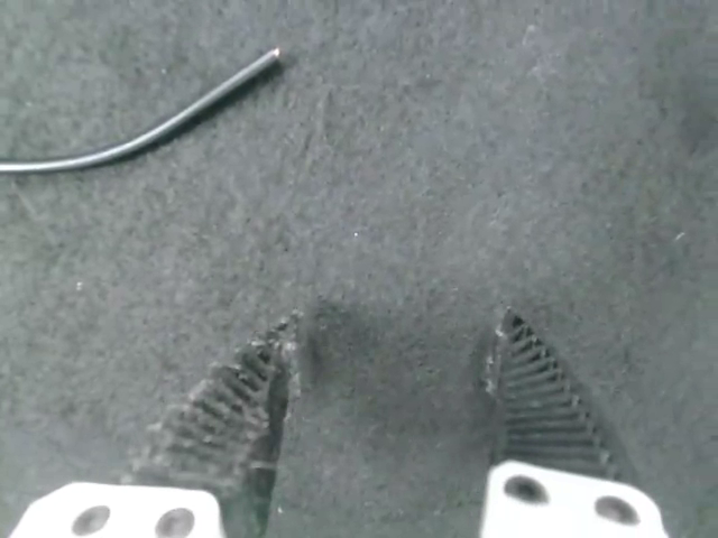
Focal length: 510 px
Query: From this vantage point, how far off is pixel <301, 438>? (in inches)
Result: 5.4 in
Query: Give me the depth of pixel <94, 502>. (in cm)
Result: 7.3 cm
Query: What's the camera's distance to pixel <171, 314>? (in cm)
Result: 13.0 cm
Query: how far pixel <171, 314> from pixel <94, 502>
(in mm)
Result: 62 mm
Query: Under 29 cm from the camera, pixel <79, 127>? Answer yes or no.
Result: yes
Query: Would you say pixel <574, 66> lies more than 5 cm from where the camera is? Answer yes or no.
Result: yes
